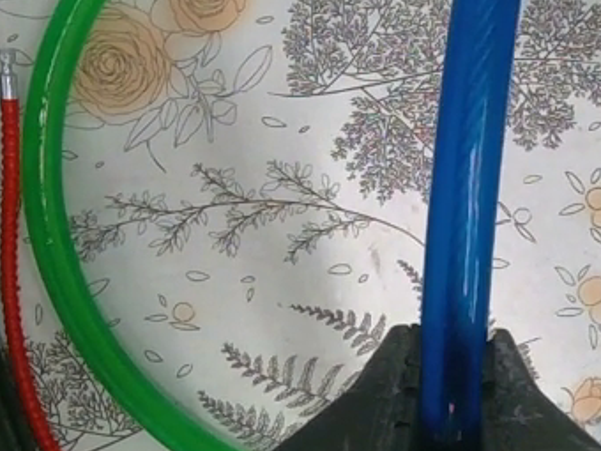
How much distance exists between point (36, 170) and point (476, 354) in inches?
8.01

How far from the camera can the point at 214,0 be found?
0.289 meters

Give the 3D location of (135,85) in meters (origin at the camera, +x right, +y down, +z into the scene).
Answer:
(-0.057, -0.050, 0.291)

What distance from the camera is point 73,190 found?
292 mm

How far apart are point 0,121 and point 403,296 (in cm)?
15.5

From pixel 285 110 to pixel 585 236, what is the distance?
4.92 inches

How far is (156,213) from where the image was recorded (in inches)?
11.46

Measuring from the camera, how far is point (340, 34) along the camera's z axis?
0.942 ft

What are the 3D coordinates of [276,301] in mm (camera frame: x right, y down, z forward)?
(-7, 28, 290)

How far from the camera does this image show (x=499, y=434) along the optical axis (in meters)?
0.088

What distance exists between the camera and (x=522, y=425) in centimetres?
8.9

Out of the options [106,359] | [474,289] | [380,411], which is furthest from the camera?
[106,359]

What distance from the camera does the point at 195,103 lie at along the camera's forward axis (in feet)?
0.951

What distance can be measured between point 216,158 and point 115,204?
39mm

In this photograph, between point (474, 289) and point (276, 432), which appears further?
point (276, 432)

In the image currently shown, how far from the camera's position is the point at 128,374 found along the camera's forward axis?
284 mm

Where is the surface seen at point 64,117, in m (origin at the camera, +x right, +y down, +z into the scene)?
(-0.079, -0.037, 0.287)

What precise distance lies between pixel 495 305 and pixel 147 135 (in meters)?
0.143

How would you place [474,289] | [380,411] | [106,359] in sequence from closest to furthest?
1. [380,411]
2. [474,289]
3. [106,359]

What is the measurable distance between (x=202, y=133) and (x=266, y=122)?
23 millimetres

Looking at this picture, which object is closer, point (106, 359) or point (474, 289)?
point (474, 289)

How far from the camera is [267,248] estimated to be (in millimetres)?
290
